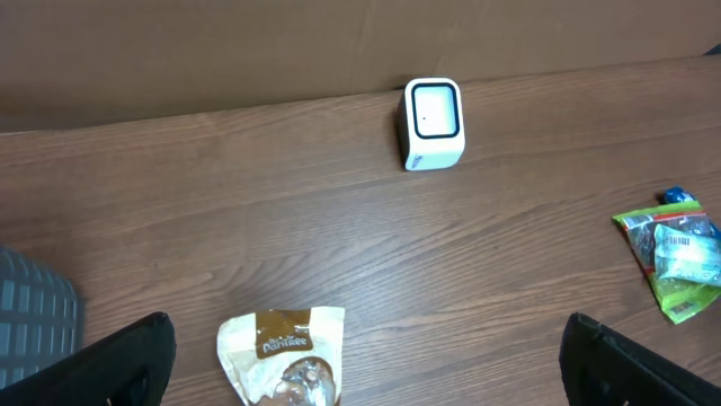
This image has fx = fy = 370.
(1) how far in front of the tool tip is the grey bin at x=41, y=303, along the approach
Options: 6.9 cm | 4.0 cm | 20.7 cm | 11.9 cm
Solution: 20.7 cm
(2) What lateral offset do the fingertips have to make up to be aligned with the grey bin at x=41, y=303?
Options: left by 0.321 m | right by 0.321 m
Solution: left by 0.321 m
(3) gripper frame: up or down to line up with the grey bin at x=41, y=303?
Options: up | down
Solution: down
